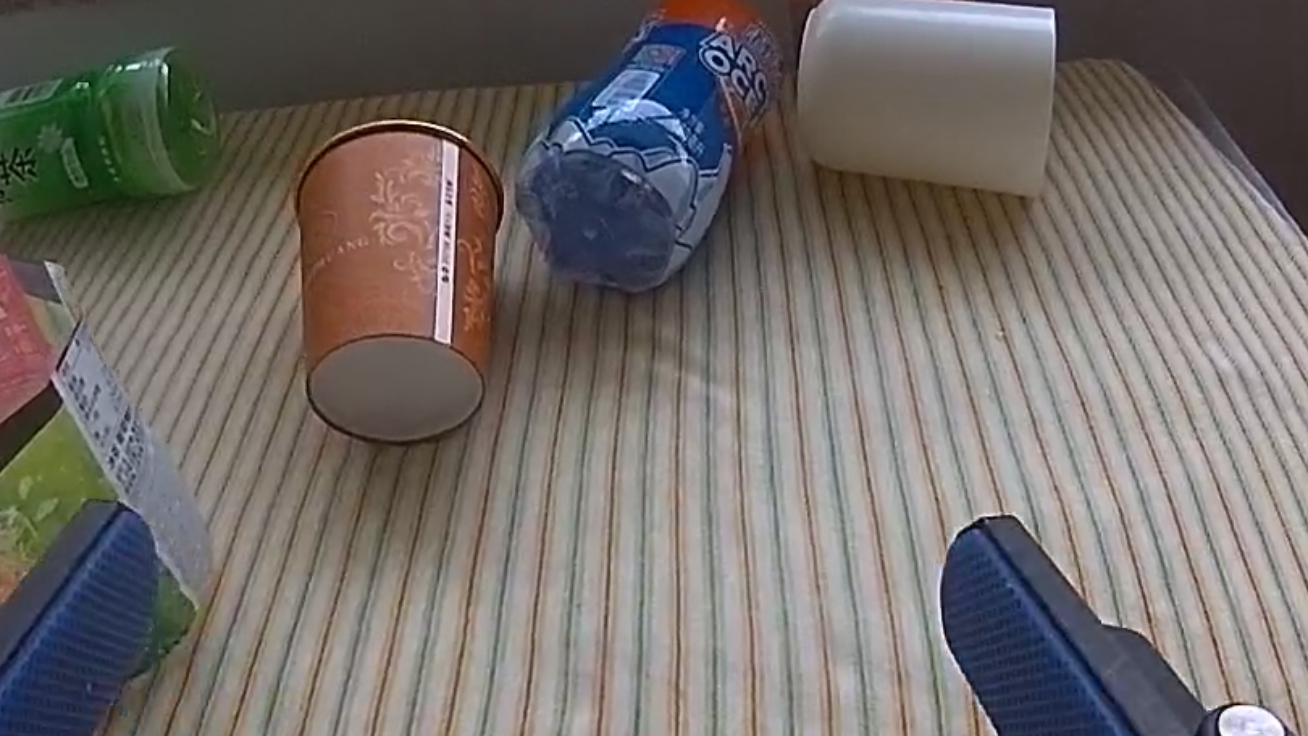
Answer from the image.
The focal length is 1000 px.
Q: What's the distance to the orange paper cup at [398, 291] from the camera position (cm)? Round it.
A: 28
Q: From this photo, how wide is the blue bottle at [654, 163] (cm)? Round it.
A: 6
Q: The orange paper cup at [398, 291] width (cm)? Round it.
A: 6
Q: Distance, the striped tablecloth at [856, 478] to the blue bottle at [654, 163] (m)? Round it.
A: 0.12
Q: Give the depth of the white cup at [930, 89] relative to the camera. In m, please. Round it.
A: 0.34
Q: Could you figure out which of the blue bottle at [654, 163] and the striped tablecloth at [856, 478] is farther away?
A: blue bottle
